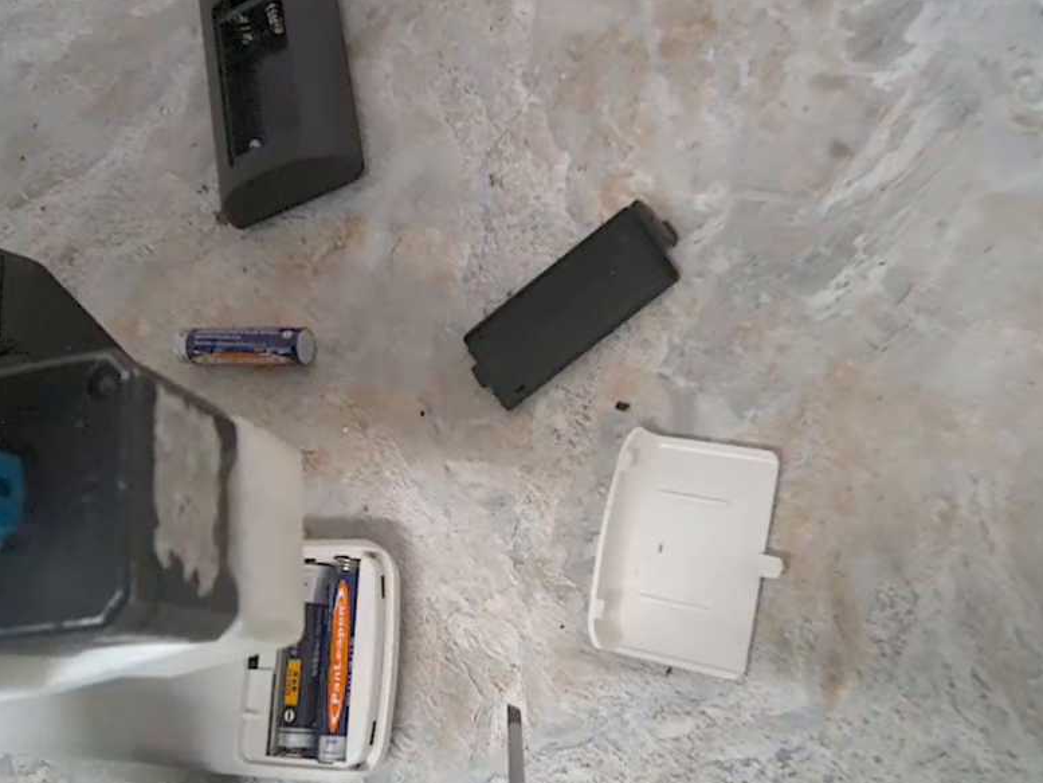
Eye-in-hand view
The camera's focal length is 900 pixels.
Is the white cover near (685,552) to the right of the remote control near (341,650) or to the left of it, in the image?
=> right
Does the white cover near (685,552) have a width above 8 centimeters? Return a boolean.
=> false
